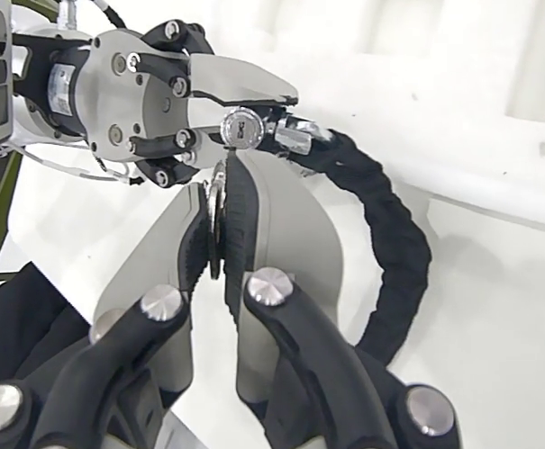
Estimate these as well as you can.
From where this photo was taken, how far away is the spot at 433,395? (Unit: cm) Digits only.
7.7

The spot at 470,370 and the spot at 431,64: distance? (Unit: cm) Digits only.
18.7

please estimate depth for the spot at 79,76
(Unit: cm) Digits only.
22.3

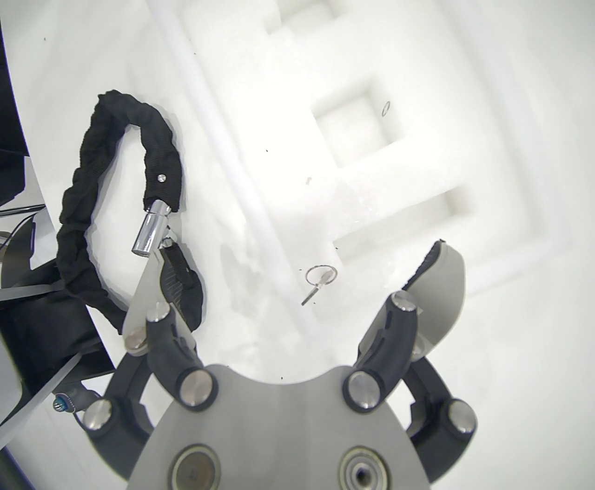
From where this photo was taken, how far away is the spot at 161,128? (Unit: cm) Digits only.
18.9

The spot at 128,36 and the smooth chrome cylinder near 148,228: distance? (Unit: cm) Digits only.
19.7

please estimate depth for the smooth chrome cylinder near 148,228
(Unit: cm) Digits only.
18.0

